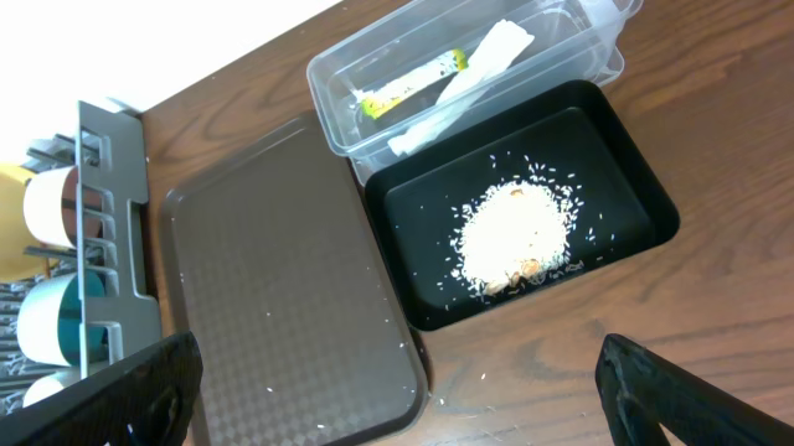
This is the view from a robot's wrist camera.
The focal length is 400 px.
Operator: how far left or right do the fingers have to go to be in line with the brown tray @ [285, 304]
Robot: Left by 135 millimetres
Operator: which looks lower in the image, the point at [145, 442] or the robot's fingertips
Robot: The point at [145, 442]
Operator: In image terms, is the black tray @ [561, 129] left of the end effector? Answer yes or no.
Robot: No
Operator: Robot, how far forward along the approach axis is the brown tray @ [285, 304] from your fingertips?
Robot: About 337 millimetres
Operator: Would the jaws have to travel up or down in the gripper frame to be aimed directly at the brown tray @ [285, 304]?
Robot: Down
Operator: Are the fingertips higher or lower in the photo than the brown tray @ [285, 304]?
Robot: Lower
